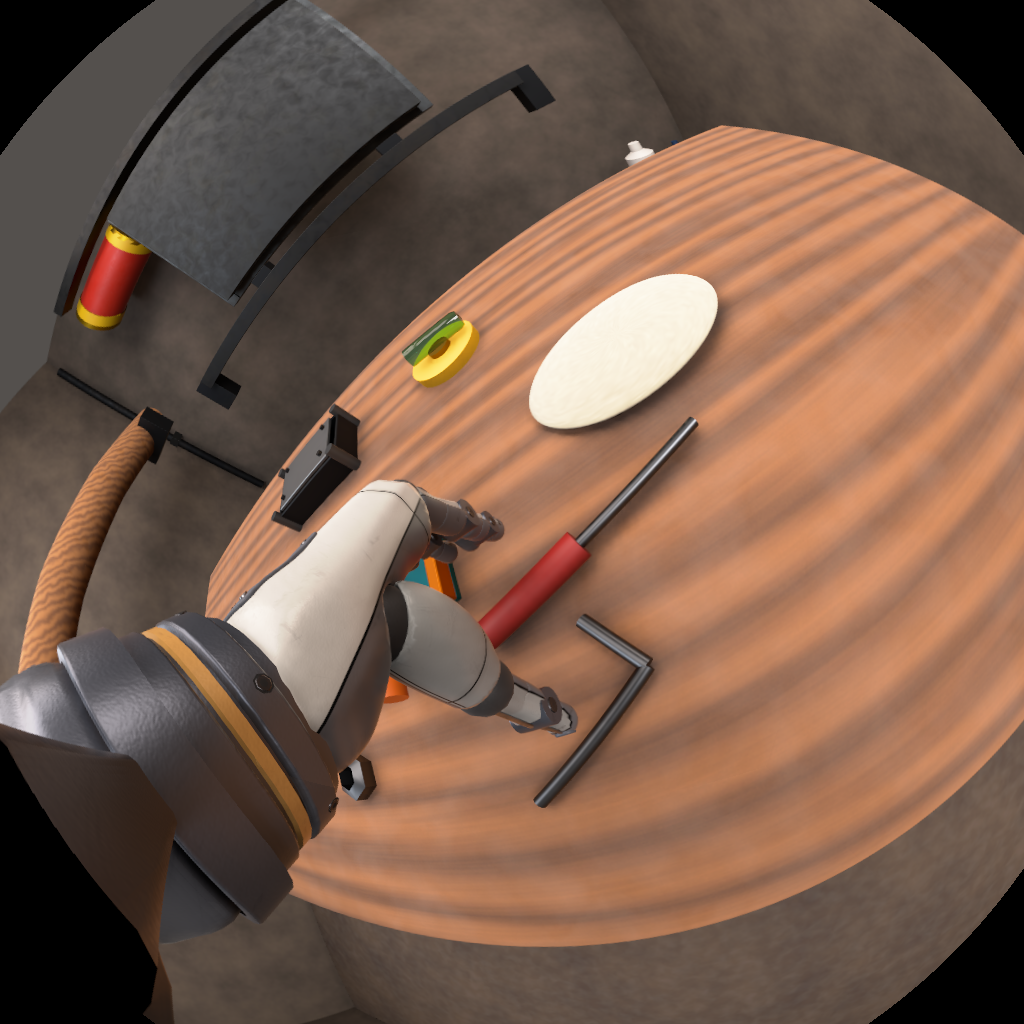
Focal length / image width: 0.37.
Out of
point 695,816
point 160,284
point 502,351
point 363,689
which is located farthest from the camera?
point 160,284

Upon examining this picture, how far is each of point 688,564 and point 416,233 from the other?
259.3 centimetres

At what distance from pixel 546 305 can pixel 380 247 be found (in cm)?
229.2

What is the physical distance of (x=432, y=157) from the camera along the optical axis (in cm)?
152.2

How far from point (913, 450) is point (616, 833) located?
0.287m

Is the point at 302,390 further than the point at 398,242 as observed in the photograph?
Yes

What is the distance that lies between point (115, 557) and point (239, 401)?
150.4cm

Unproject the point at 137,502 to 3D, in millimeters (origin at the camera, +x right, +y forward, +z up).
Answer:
(-2643, 1712, 67)

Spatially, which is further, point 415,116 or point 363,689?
point 415,116

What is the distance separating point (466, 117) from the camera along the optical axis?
4.428 feet

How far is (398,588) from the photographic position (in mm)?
105

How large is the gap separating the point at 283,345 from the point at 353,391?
2261mm

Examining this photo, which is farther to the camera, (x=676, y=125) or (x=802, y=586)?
(x=676, y=125)

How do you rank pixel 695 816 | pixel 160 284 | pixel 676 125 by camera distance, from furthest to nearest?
pixel 676 125 → pixel 160 284 → pixel 695 816

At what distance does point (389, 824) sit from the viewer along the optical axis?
0.769 ft

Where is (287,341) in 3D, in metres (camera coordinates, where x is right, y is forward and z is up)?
(-1.586, 2.140, 1.205)

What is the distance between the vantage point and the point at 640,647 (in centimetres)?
19.7

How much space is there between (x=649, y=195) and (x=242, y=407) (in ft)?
10.061

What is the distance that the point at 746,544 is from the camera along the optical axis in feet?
0.601

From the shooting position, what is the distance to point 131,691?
0.029 metres

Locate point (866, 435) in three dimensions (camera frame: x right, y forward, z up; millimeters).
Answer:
(216, 153, 47)

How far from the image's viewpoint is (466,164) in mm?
1615

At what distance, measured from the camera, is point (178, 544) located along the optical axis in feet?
6.273
